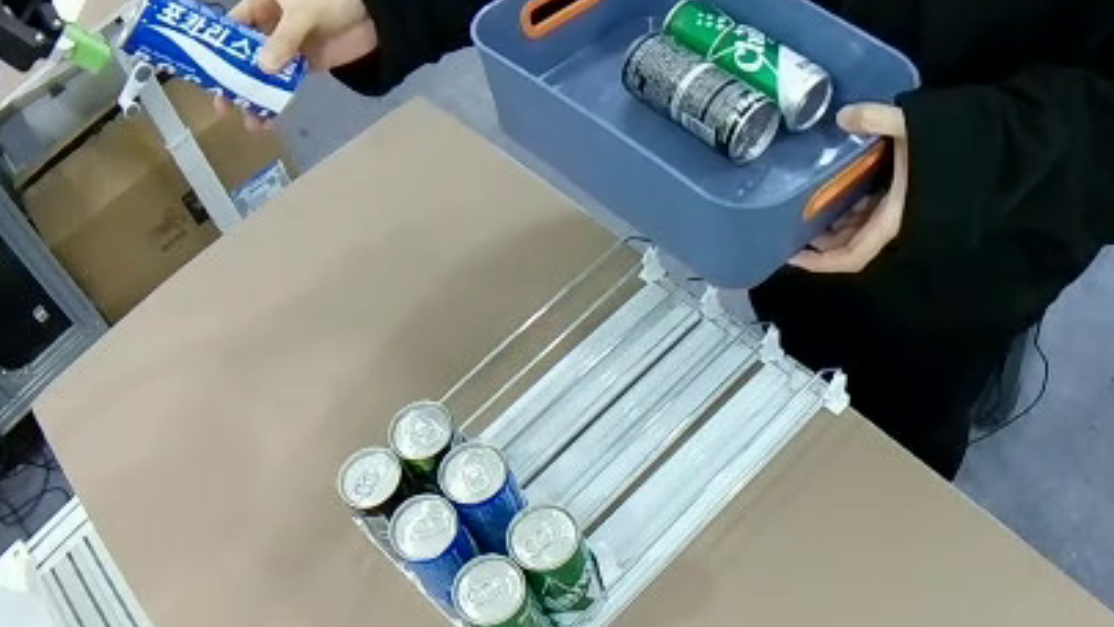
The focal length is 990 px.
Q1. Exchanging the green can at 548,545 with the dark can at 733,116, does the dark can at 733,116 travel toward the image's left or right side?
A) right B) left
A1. B

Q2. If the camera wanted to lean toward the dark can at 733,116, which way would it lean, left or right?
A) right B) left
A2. A

